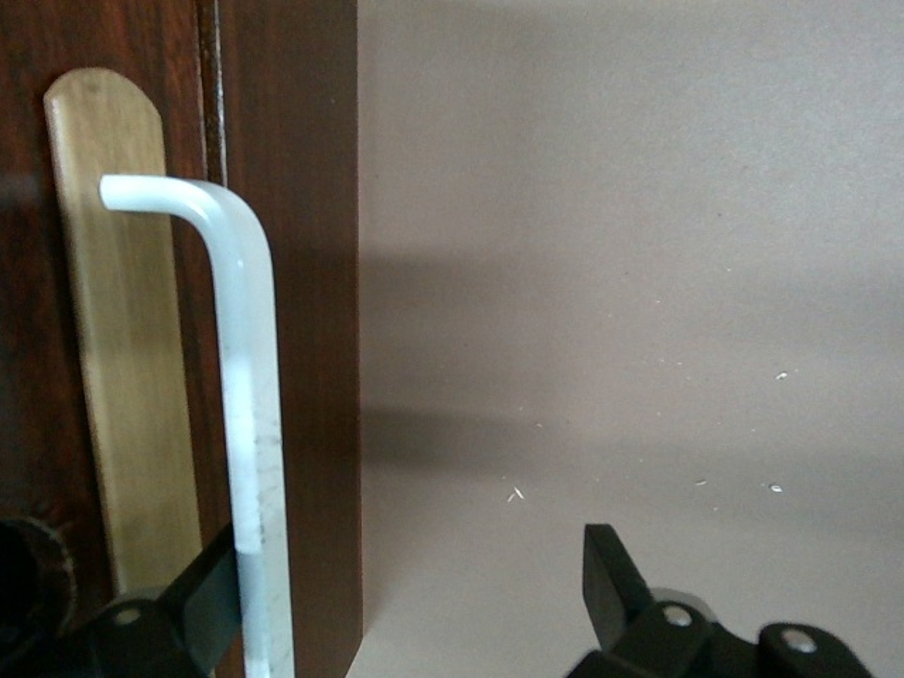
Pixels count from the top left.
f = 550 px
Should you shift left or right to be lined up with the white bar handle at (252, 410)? left
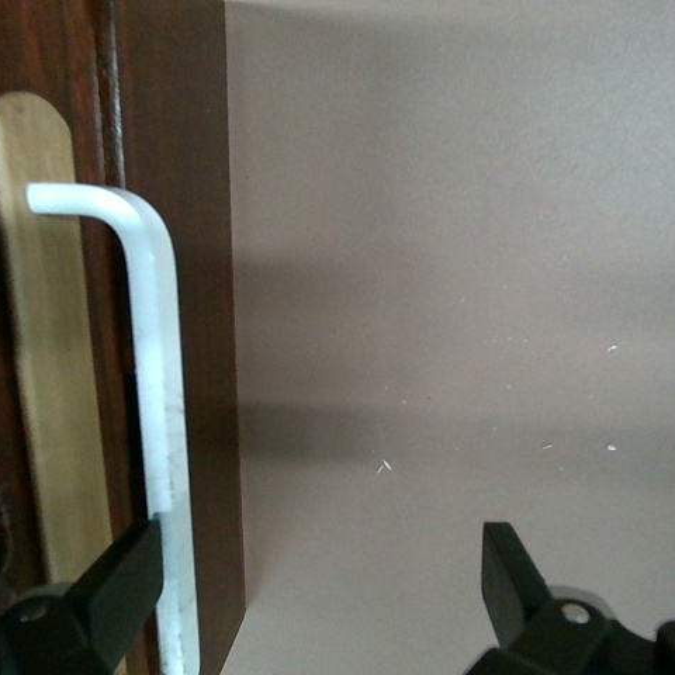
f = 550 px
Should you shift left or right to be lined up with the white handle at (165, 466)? left
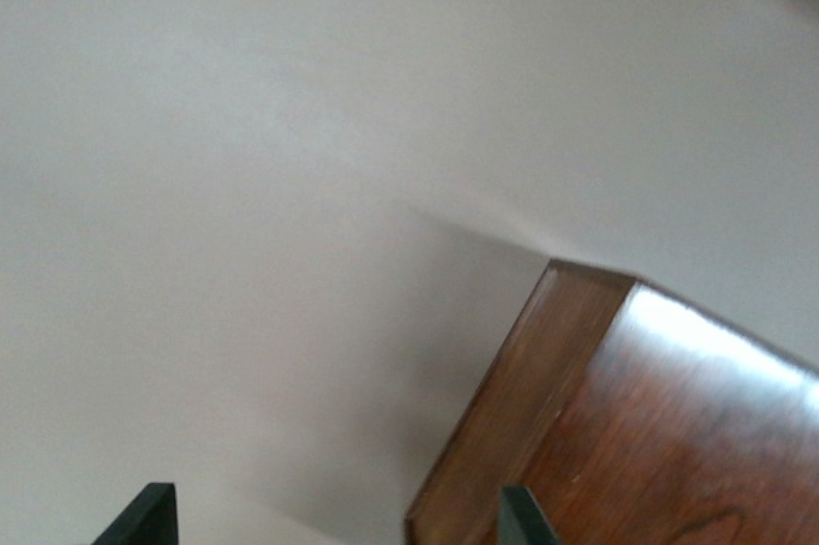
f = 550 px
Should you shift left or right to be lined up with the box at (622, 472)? right
